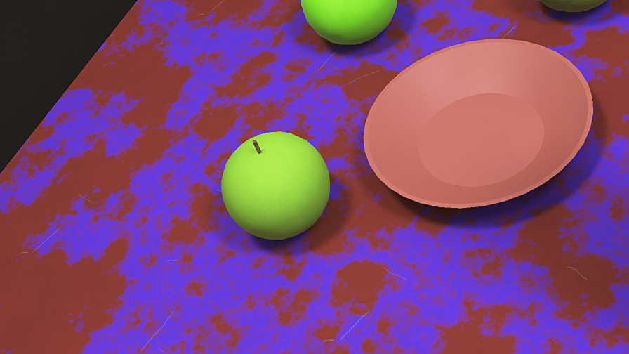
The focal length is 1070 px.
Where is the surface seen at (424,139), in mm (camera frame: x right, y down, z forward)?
(71, -24, 695)

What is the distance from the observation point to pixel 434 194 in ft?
2.124

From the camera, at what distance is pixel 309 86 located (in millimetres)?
768

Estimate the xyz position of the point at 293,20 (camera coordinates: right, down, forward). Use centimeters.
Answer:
(-1.6, -12.0, 82.3)

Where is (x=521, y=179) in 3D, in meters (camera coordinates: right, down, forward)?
(0.124, 0.001, 0.642)

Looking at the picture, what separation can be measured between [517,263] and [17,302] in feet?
1.082

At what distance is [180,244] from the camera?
0.703 m

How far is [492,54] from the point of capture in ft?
2.323

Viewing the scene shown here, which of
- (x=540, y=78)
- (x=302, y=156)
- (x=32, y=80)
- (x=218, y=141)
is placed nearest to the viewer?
(x=302, y=156)

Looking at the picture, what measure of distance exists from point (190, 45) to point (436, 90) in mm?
225

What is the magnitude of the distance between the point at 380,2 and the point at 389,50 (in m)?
0.040

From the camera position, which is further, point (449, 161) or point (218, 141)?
point (218, 141)

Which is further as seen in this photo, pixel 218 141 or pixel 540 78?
pixel 218 141

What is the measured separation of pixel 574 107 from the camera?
0.658 m

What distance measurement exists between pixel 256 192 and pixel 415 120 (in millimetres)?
129

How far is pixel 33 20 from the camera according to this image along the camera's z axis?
96.6 centimetres

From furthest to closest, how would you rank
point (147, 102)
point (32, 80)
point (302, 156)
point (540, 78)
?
point (32, 80) > point (147, 102) > point (540, 78) > point (302, 156)

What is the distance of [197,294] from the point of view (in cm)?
67.0

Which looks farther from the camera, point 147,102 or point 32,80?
point 32,80

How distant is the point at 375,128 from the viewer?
0.691 m

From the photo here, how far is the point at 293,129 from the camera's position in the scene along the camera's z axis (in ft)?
2.439

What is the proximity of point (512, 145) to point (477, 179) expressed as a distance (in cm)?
3.3

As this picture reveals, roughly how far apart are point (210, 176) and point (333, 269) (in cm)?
13.2
